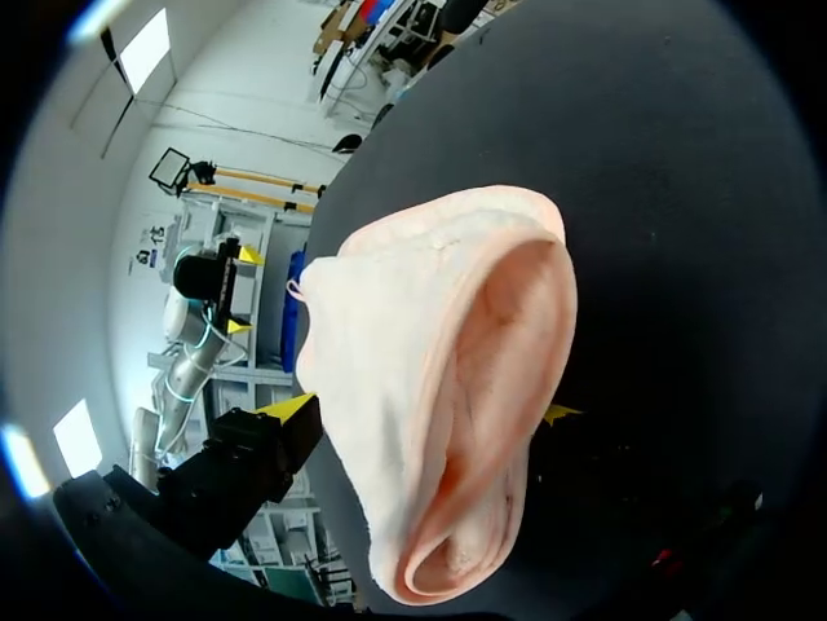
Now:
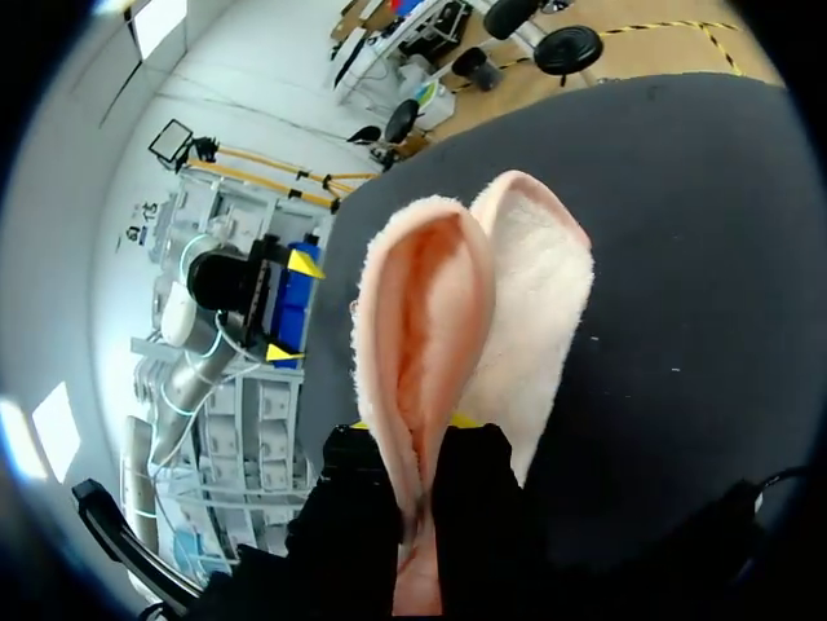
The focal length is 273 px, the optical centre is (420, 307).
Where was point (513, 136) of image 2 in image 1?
[392, 124]
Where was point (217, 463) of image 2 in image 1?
hidden
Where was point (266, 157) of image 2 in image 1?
[262, 174]
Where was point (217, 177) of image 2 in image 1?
[216, 198]
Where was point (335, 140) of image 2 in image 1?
[326, 151]
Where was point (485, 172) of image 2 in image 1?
[374, 161]
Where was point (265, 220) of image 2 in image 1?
[265, 233]
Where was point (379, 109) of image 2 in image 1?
[367, 117]
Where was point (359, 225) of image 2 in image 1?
[319, 225]
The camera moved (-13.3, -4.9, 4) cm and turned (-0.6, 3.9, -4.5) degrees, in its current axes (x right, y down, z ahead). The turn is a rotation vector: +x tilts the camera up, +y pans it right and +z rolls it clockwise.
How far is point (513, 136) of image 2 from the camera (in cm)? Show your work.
Same point in image 1: (392, 124)
Lens distortion: too large to triangulate
Estimated depth ≈ 23.2 cm
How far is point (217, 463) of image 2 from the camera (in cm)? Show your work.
Same point in image 1: hidden, so can't triangulate
Estimated depth ≈ 144.9 cm
